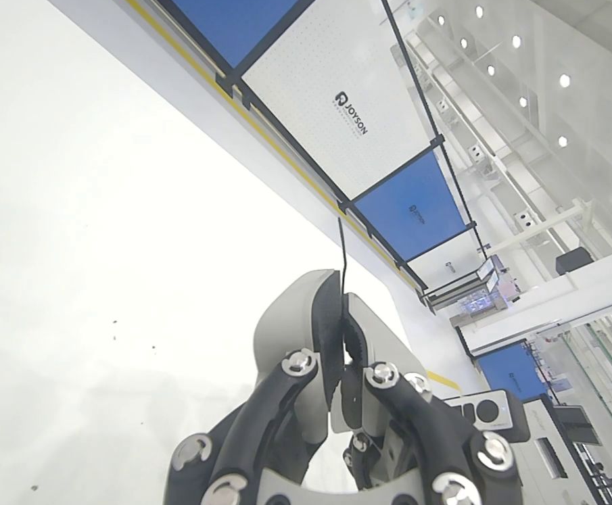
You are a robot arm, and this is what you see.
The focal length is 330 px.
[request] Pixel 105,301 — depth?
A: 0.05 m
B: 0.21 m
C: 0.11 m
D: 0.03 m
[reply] B
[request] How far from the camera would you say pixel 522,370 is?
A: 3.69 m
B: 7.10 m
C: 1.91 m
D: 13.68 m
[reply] A
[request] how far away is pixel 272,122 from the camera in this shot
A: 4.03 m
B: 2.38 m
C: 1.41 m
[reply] B
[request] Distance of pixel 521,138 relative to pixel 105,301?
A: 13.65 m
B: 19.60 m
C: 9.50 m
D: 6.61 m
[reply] D
